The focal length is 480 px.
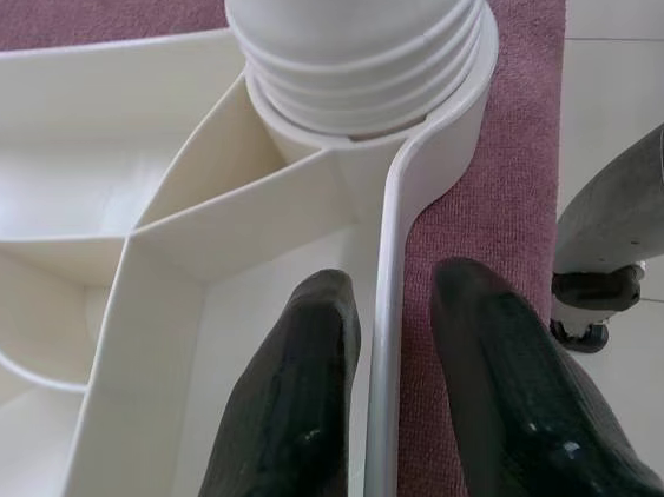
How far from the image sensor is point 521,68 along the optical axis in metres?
0.148

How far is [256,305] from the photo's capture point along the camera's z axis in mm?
151

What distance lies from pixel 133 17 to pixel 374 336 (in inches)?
7.56

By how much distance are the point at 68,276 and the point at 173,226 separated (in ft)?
0.196

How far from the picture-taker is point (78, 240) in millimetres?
142

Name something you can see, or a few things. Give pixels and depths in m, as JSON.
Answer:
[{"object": "threaded corner socket", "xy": [449, 146], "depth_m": 0.115}]

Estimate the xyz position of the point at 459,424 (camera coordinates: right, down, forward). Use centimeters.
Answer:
(2.0, 2.8, 7.7)

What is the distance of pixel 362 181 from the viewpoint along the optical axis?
0.126 m

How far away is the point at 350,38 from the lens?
8.8cm

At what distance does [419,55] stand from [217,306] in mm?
100

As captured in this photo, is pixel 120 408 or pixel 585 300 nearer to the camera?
pixel 120 408

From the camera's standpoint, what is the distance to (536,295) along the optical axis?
0.123 m

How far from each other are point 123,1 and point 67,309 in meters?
0.138

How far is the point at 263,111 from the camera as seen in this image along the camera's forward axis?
0.394 ft

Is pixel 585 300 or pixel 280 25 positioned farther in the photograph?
pixel 585 300

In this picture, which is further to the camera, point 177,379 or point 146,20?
point 146,20

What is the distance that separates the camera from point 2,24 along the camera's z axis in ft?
0.759

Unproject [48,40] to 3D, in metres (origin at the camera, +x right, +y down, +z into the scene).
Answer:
(-0.126, -0.093, 0.218)
